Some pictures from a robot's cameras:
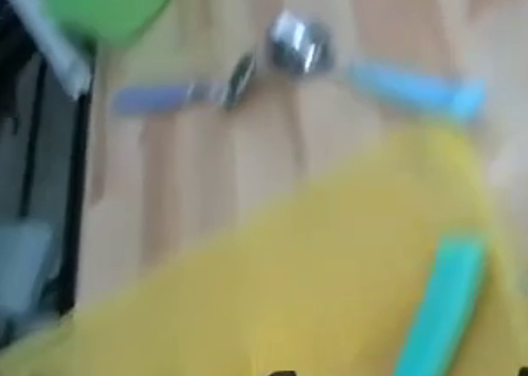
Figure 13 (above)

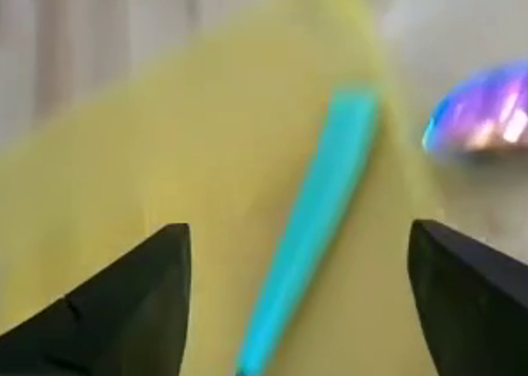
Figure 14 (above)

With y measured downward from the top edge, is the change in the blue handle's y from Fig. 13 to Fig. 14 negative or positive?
negative
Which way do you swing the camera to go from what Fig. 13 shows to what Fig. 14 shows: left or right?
right
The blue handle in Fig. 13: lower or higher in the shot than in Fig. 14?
lower
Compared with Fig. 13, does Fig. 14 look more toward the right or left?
right
